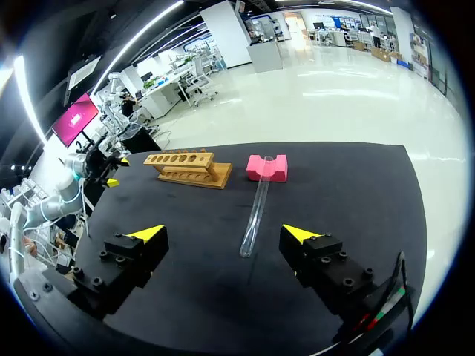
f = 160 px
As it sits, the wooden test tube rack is 85 millimeters tall.
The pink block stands 39 millimeters high.
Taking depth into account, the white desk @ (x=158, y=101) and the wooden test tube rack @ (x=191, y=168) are 3656 millimeters apart.
